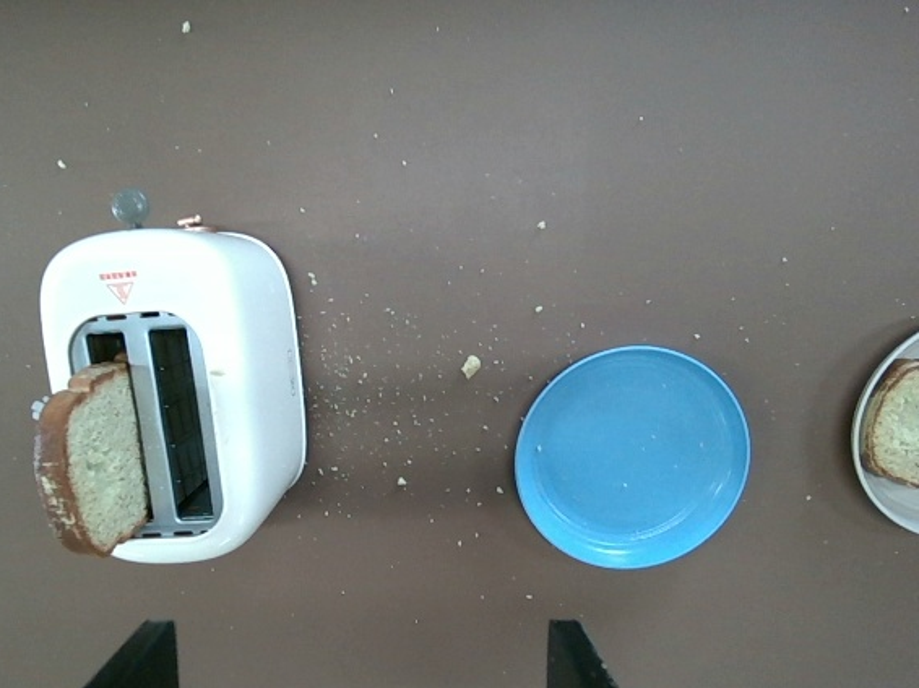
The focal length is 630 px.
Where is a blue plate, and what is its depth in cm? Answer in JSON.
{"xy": [632, 453], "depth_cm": 55.2}
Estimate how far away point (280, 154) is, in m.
0.523
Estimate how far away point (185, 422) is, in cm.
44.0
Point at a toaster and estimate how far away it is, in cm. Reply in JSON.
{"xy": [195, 304], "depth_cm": 38.8}
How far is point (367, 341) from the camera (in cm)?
55.0
